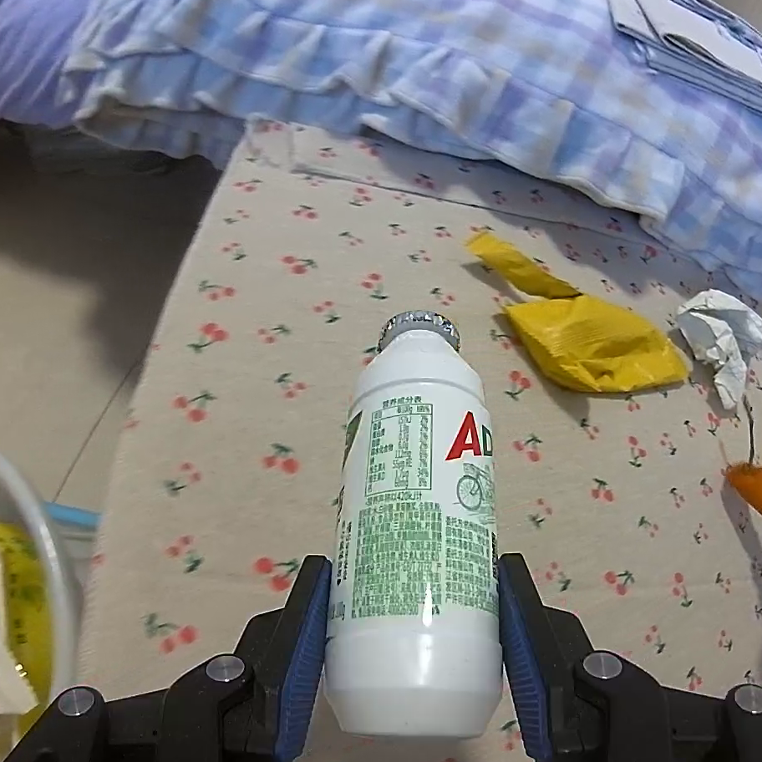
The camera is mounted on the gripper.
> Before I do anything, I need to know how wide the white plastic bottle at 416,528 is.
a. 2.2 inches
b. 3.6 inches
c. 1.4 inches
c
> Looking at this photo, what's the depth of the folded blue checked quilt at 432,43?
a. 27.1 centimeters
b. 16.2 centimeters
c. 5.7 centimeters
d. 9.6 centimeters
a
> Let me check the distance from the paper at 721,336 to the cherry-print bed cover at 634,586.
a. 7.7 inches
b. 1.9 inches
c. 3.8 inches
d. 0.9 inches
a
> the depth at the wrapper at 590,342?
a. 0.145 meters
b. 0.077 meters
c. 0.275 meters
c
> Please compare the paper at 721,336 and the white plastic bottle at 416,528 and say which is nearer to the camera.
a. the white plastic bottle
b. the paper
a
